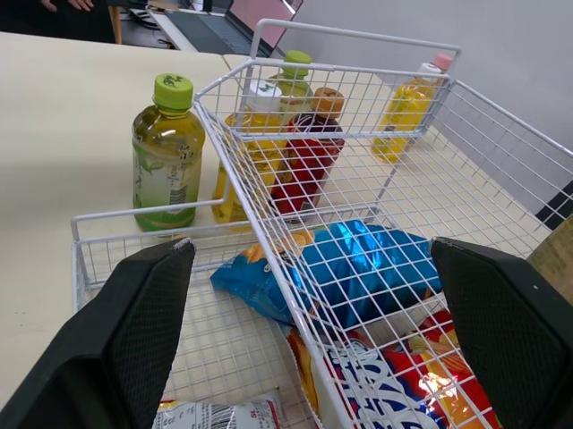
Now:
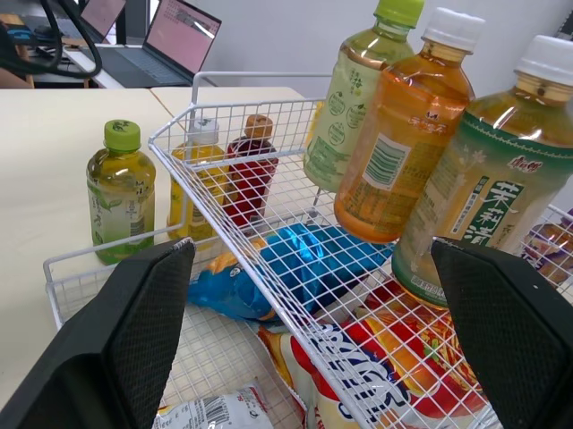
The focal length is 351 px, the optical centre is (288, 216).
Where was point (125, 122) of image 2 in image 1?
[178, 78]
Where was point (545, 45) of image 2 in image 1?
out of view
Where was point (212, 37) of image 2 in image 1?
[293, 13]
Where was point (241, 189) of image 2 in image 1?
[294, 169]
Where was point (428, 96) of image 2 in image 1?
out of view
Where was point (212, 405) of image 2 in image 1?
[220, 415]
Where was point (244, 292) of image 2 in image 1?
[277, 292]
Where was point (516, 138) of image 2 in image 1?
out of view
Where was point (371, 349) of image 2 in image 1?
[421, 393]
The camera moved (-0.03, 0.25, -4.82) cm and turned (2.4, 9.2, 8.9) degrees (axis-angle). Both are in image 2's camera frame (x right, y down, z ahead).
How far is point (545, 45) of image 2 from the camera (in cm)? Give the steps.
In image 1: out of view, so can't triangulate
Depth by eye ≈ 16.0 cm
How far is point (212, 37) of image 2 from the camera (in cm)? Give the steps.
In image 1: (293, 13)
Lens distortion: small
Without the rotation = (293, 13) rotated by (-2.4, -9.2, -8.9) degrees = (207, 35)
Disparity in x = 207 - 212 = -5 px, too small to triangulate
Depth by eye ≈ 111.3 cm
